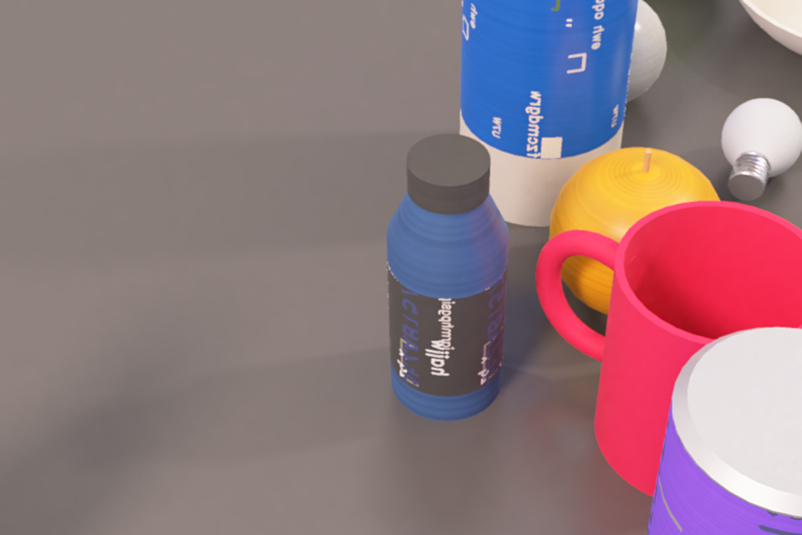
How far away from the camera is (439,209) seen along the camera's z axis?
472 mm

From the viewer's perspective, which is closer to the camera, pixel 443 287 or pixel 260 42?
pixel 443 287

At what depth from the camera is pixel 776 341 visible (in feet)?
1.364

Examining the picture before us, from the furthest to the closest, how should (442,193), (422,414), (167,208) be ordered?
(167,208) > (422,414) > (442,193)

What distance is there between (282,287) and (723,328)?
0.192 m

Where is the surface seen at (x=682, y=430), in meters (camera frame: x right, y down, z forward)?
(0.083, 0.048, 0.394)

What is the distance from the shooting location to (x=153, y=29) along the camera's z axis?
0.749 m

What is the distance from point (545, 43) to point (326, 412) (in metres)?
0.177

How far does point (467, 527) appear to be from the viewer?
500mm

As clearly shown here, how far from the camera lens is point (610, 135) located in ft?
1.977

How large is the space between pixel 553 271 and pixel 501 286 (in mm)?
30

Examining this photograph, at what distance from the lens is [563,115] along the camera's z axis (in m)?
0.579

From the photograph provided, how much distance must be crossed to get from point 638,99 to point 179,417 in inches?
11.84

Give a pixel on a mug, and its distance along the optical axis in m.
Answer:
[687, 287], 0.527 m

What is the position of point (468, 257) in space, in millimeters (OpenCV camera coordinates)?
(24, -4, 481)

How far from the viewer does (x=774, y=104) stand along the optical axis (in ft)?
2.056

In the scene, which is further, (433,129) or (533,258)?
(433,129)

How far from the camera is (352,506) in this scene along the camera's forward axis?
508 millimetres
